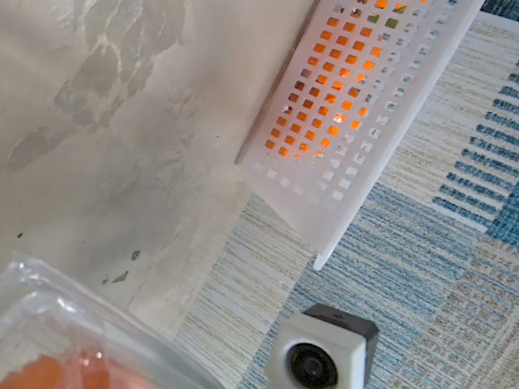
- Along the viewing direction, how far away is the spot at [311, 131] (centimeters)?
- 44.9cm
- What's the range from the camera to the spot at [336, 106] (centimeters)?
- 44.1cm
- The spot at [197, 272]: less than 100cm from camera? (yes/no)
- Yes
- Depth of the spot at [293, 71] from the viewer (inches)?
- 18.0in
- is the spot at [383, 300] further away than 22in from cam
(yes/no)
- Yes
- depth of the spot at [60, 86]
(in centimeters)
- 15.4cm
